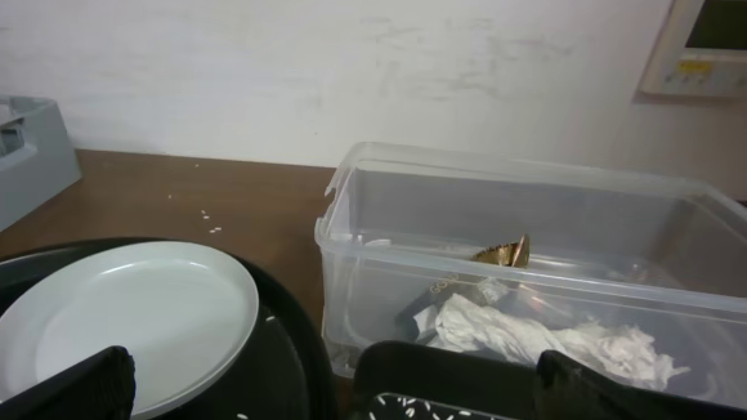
From the end effector fingertips to the crumpled white paper napkin at column 528, row 334 it is 23.0 cm.
